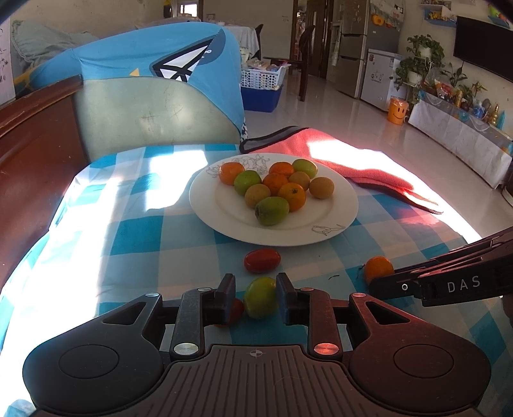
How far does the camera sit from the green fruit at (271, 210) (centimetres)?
Roughly 23.9 centimetres from the viewpoint.
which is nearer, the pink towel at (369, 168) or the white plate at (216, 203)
the white plate
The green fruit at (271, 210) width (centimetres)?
About 3.6 centimetres, judging by the image.
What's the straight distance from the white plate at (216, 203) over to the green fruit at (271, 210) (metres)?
Around 0.070 metres, point to point.
